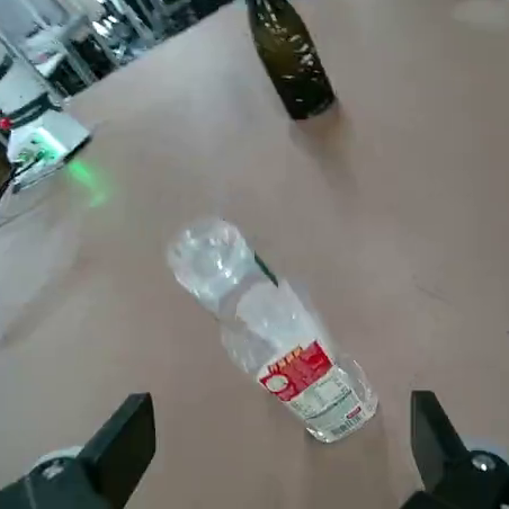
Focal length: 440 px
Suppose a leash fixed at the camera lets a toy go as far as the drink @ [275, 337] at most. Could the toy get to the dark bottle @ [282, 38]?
No
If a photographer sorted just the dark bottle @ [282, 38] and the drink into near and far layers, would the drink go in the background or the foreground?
The foreground
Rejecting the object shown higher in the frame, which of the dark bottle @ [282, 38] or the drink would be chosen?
The drink
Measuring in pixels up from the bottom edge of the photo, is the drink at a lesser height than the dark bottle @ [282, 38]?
Yes
